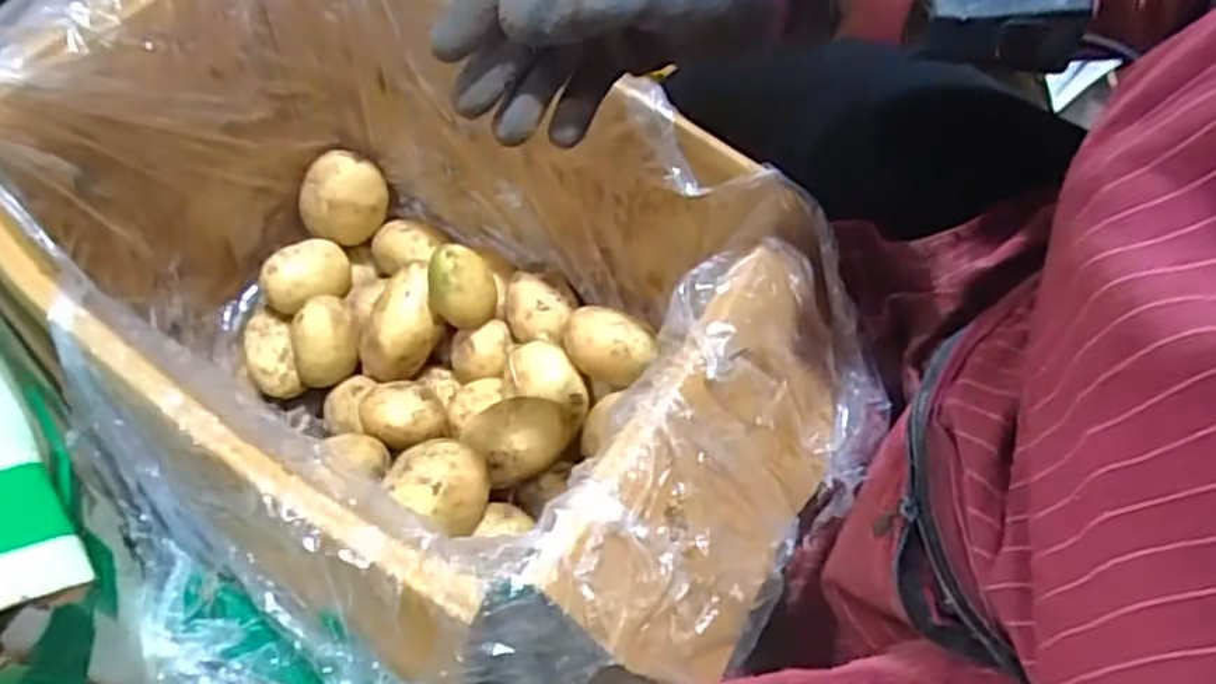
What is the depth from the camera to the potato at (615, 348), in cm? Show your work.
Edges: (569, 317), (645, 368)
Real size parallel to the image plane ≈ 7.4 cm
Apparent size = √((645 − 569)² + (368 − 317)²) = 92 px
Focal length ≈ 800 px
Distance from the camera = focal length × real size / apparent size = 800 × 7.4 / 92 = 64.3 cm
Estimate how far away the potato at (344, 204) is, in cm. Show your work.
Edges: (344, 150), (344, 246)
Real size parallel to the image plane ≈ 9.3 cm
Apparent size = 246 − 150 = 96 px
Distance from the camera = focal length × real size / apparent size = 800 × 9.3 / 96 = 77.5 cm
